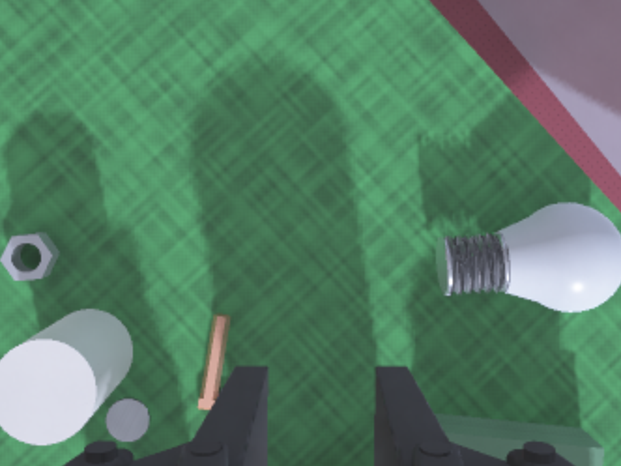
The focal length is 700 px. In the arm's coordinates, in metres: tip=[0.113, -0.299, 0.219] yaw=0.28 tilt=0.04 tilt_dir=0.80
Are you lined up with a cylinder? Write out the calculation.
Cylinder: pixel (60, 377)
Spot straight below the gripper: (308, 291)
Offset right in the image ≈ -0.091 m
Offset up in the image ≈ -0.021 m
Image right, in the arm's axes = (cos(yaw), sin(yaw)) = (cos(0.28), sin(0.28)) = (0.961, 0.276)
Image up, in the arm's axes = (-sin(yaw), cos(yaw)) = (-0.276, 0.961)
Move = offset right * image right + offset up * image up = -0.091 * (0.961, 0.276) + (-0.021) * (-0.276, 0.961) = (-0.082, -0.045) m
Goal = tip + move = (0.113, -0.299) + (-0.082, -0.045) = (0.031, -0.344) m
Distance to move = sqrt((-0.082)^2 + (-0.045)^2) = 0.094 m
Lined up (within 0.02 m)? 0.094 >= 0.02, so no
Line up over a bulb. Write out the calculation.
Bulb: pixel (539, 259)
Spot straight below the gripper: (308, 291)
Offset right in the image ≈ 0.093 m
Offset up in the image ≈ 0.020 m
Image right, in the arm's axes = (cos(yaw), sin(yaw)) = (cos(0.28), sin(0.28)) = (0.961, 0.276)
Image up, in the arm's axes = (-sin(yaw), cos(yaw)) = (-0.276, 0.961)
Move = offset right * image right + offset up * image up = 0.093 * (0.961, 0.276) + 0.020 * (-0.276, 0.961) = (0.084, 0.045) m
Goal = tip + move = (0.113, -0.299) + (0.084, 0.045) = (0.197, -0.254) m
Distance to move = sqrt(0.084^2 + 0.045^2) = 0.095 m
Already lined up (within 0.02 m)? 0.095 >= 0.02, so no
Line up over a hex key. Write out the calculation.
Hex key: pixel (214, 362)
Spot straight below the gripper: (308, 291)
Offset right in the image ≈ -0.042 m
Offset up in the image ≈ -0.030 m
Image right, in the arm's axes = (cos(yaw), sin(yaw)) = (cos(0.28), sin(0.28)) = (0.961, 0.276)
Image up, in the arm's axes = (-sin(yaw), cos(yaw)) = (-0.276, 0.961)
Move = offset right * image right + offset up * image up = -0.042 * (0.961, 0.276) + (-0.030) * (-0.276, 0.961) = (-0.032, -0.040) m
Goal = tip + move = (0.113, -0.299) + (-0.032, -0.040) = (0.081, -0.339) m
Distance to move = sqrt((-0.032)^2 + (-0.040)^2) = 0.051 m
Already lined up (within 0.02 m)? 0.051 >= 0.02, so no
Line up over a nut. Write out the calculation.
Nut: pixel (17, 264)
Spot straight below the gripper: (308, 291)
Offset right in the image ≈ -0.127 m
Offset up in the image ≈ 0.014 m
Image right, in the arm's axes = (cos(yaw), sin(yaw)) = (cos(0.28), sin(0.28)) = (0.961, 0.276)
Image up, in the arm's axes = (-sin(yaw), cos(yaw)) = (-0.276, 0.961)
Move = offset right * image right + offset up * image up = -0.127 * (0.961, 0.276) + 0.014 * (-0.276, 0.961) = (-0.126, -0.022) m
Goal = tip + move = (0.113, -0.299) + (-0.126, -0.022) = (-0.013, -0.321) m
Distance to move = sqrt((-0.126)^2 + (-0.022)^2) = 0.128 m
Already lined up (within 0.02 m)? 0.128 >= 0.02, so no
